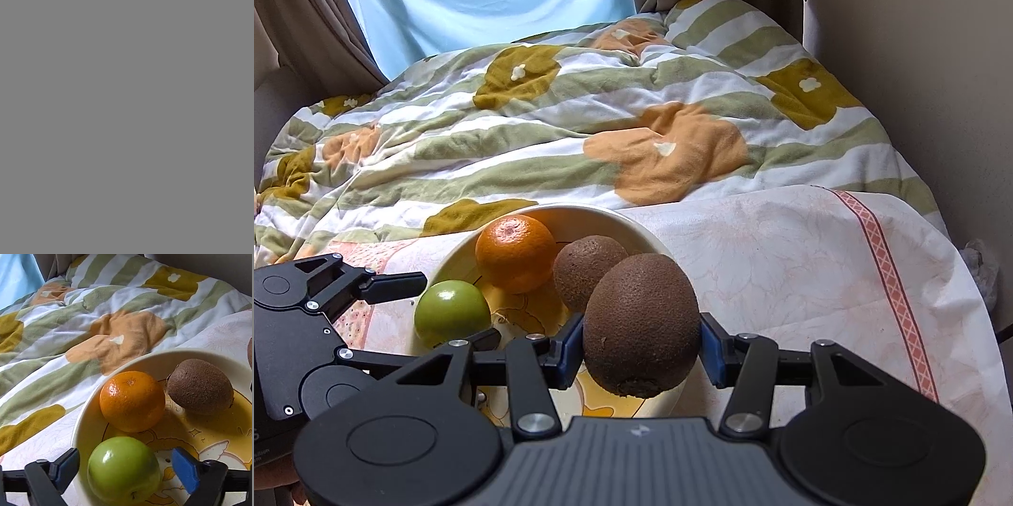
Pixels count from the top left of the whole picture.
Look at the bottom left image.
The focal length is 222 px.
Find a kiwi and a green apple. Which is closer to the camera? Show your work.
Kiwi: at (199, 385), depth ≈ 18.4 cm
Green apple: at (123, 475), depth ≈ 14.4 cm
Comparison: 14.4 < 18.4
Closer to the camera: green apple
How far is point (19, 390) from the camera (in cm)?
54.3
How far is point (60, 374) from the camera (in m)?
0.535
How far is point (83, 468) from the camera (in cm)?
17.6
